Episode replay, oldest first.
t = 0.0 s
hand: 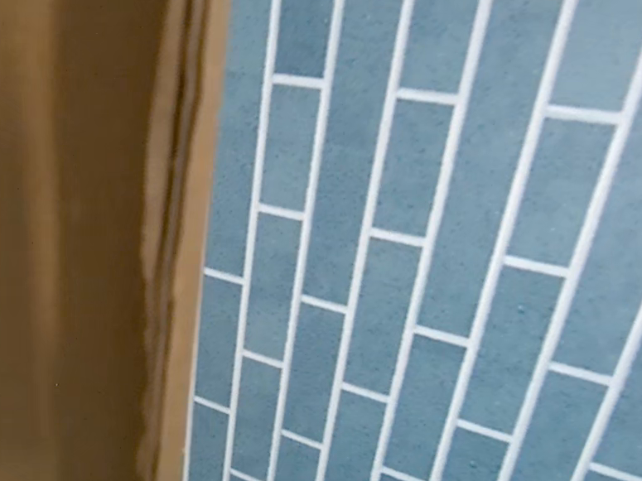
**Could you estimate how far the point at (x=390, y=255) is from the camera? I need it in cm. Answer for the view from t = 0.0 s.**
43.5 cm

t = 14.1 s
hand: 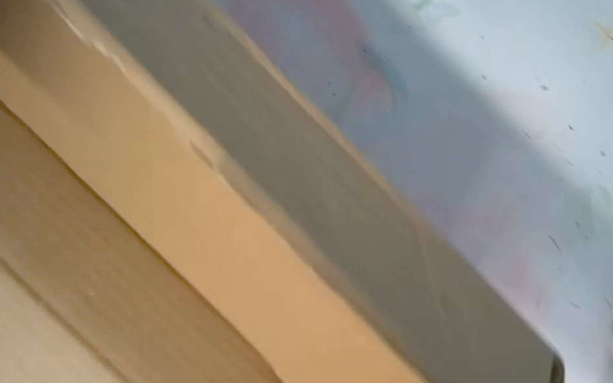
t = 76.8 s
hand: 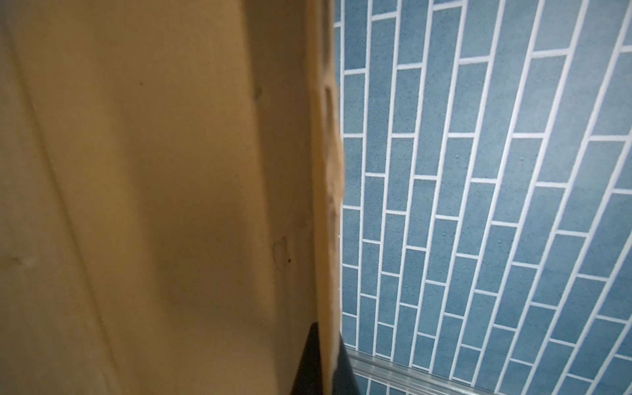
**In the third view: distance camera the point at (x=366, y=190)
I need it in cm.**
41.6 cm

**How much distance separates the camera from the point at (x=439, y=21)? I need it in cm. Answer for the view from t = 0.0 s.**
37.7 cm

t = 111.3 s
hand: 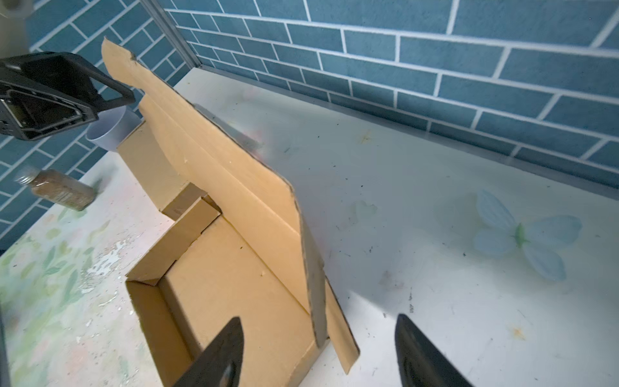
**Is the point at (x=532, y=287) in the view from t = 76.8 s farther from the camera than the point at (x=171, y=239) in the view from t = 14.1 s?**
Yes

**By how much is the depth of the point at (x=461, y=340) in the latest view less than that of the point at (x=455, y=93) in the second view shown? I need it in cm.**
7.0 cm

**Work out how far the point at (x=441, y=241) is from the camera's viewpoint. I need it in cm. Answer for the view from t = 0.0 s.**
42.5 cm

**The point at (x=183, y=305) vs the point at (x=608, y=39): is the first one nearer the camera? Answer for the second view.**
Yes

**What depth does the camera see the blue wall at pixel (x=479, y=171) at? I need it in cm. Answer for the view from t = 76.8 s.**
34.4 cm

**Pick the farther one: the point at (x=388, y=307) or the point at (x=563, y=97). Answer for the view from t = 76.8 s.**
The point at (x=388, y=307)

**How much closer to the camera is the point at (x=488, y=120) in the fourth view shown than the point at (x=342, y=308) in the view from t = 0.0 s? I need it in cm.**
14.8 cm

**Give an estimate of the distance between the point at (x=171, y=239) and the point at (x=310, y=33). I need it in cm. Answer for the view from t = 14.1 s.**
16.6 cm

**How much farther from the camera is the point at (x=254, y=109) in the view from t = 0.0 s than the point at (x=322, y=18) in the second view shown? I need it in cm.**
8.4 cm

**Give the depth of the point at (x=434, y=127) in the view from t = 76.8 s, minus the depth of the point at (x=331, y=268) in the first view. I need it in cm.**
-10.0 cm

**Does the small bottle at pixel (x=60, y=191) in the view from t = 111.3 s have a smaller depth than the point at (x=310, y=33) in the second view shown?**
No

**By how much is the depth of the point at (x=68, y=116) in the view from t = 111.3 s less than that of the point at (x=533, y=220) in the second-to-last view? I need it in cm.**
8.6 cm

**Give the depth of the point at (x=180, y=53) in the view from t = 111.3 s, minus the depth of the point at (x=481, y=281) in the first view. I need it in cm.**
27.8 cm

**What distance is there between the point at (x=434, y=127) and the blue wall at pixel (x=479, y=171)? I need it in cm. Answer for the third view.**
9.4 cm

